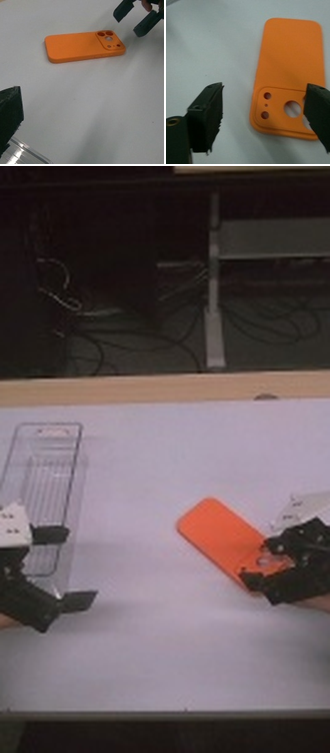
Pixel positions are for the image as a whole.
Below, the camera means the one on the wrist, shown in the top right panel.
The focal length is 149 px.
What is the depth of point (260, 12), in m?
0.228
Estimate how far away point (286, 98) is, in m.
0.149
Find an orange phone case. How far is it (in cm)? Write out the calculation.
Pixel: (290, 64)
Edges: (256, 72), (324, 82)
Size in pixels = √((324 − 256)² + (82 − 72)²) = 69 px
Real size ≈ 7.3 cm
Distance = focal length × real size / size in pixels = 149 × 7.3 / 69 = 15.8 cm
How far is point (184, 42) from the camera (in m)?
0.212
